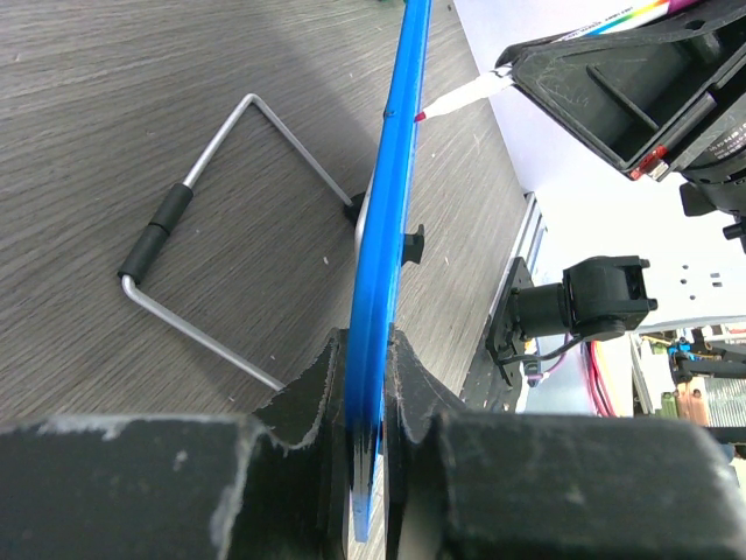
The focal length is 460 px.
Is the target, the marker at [635, 16], left or right of where the fingers are?
right
What is the remaining forward travel for the fingers to reach the marker at [635, 16]? In centimeters, please.
about 16 cm
